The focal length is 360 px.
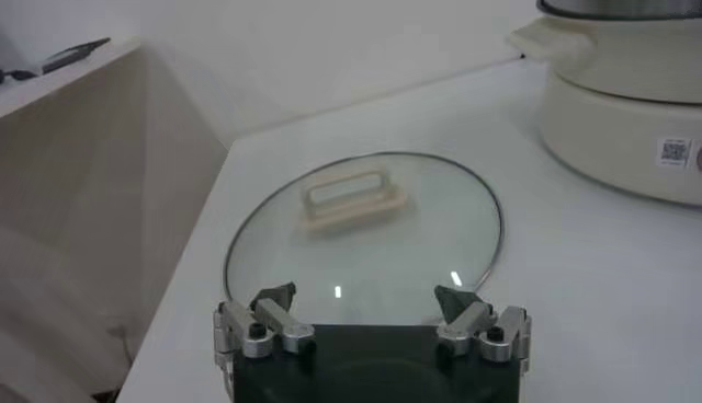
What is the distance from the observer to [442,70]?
2.047ft

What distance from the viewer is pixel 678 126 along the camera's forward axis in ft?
0.840

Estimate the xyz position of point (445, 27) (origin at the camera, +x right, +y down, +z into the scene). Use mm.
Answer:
(152, -285, 584)

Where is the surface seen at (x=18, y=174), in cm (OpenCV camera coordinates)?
(-62.0, -5.3, 66.2)

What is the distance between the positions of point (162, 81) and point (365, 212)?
0.465 m

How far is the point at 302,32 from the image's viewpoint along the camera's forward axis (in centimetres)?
57.0

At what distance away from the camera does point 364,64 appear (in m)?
0.607

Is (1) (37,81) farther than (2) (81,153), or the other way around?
(2) (81,153)

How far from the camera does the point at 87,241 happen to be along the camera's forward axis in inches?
29.83

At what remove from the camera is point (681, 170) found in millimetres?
270

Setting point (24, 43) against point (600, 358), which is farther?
point (24, 43)

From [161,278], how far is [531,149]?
31.97 inches

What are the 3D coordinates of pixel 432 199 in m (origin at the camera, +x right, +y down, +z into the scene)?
(0.084, -0.003, 0.379)

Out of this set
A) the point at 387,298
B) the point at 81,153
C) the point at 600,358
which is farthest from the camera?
the point at 81,153

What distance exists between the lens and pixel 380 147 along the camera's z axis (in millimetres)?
493

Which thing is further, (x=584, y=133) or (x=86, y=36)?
(x=86, y=36)

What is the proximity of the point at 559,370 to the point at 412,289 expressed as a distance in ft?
0.375

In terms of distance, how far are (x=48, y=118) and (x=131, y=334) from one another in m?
0.591

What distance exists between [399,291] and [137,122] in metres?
0.572

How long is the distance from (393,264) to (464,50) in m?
0.448

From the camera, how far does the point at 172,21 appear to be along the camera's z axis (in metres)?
0.547

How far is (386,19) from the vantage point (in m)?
0.569

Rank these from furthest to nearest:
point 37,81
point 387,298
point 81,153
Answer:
point 81,153 → point 37,81 → point 387,298
